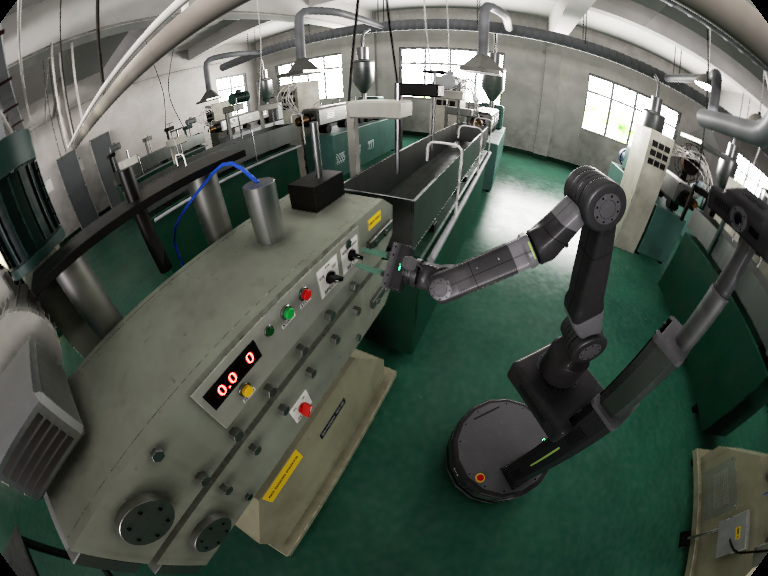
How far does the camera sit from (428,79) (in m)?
10.072

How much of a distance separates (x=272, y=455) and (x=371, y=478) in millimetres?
890

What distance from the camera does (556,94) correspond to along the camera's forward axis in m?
4.933

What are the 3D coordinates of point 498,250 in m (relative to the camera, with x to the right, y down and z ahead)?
(0.216, -0.071, 0.498)

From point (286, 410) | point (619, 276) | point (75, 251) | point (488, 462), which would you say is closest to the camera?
point (75, 251)

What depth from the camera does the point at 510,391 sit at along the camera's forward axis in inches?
64.04

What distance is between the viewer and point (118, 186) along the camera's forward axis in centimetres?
346.6

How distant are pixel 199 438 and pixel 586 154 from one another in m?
8.689

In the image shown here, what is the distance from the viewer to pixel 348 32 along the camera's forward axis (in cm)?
403.5

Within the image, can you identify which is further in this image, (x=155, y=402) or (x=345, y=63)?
(x=345, y=63)

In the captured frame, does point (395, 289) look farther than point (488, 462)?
No

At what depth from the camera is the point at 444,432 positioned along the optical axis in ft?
4.776

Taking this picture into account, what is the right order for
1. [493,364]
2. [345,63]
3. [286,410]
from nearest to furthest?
[286,410] < [493,364] < [345,63]

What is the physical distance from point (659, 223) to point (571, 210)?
401.0 cm

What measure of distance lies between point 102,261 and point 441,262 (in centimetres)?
524.3

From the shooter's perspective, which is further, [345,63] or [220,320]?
[345,63]

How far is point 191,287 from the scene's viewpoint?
0.532 meters

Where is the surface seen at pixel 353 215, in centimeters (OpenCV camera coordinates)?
(-8.3, -19.8, 74.7)

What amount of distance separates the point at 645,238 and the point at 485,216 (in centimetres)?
243.6

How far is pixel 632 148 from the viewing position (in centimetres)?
244.1

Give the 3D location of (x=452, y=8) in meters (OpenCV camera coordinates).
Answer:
(1.791, -7.306, 4.585)

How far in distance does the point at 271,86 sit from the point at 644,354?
8.510m

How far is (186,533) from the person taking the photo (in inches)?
12.97
